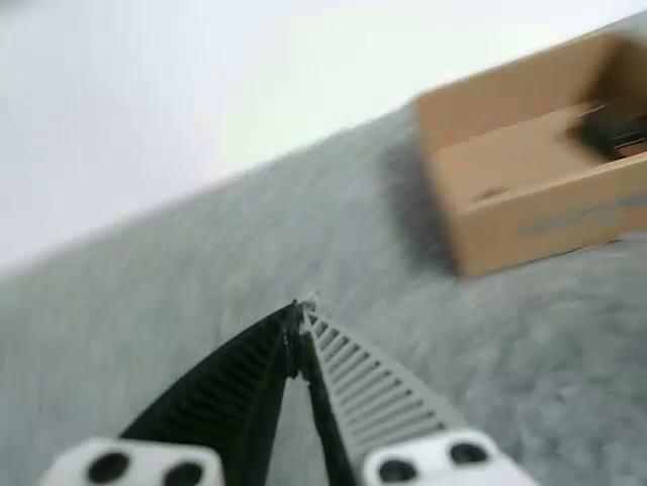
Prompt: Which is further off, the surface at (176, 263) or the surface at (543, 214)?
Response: surface at (176, 263)

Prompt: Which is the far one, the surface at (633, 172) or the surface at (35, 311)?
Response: surface at (35, 311)

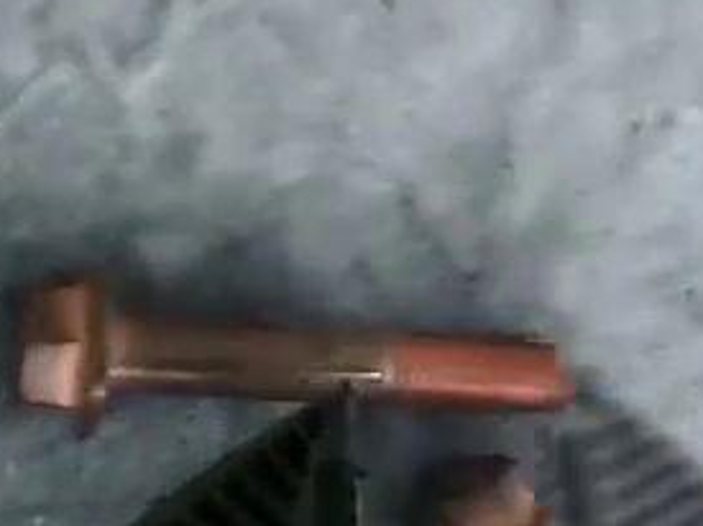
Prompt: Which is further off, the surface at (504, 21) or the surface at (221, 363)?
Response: surface at (504, 21)

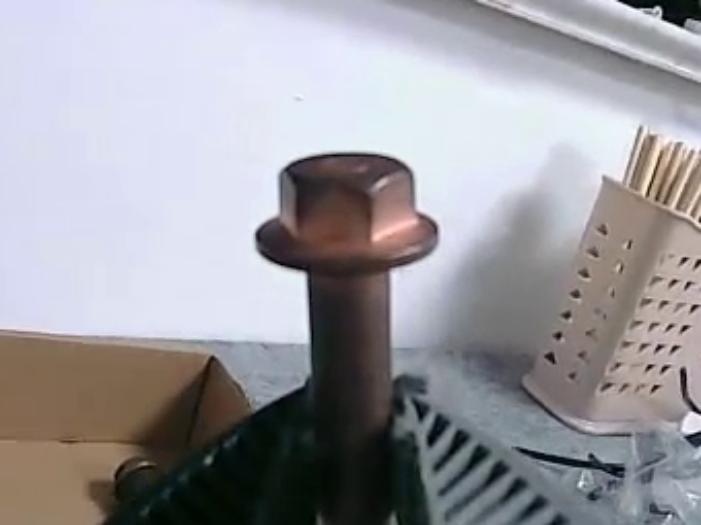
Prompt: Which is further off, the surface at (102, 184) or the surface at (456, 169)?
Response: surface at (456, 169)

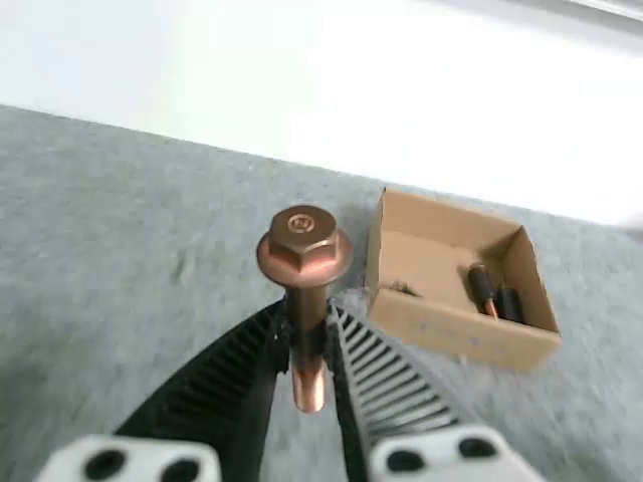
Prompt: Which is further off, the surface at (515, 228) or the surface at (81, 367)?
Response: surface at (515, 228)

